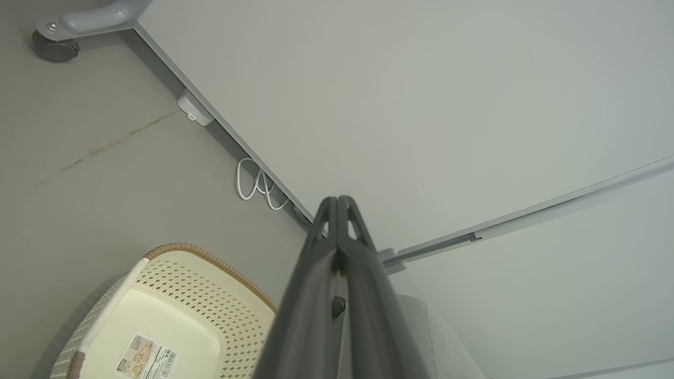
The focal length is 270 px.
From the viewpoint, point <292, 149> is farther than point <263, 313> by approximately 0.240 metres.
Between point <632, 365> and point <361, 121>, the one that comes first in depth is point <361, 121>.
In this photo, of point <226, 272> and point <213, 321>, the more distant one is point <213, 321>.
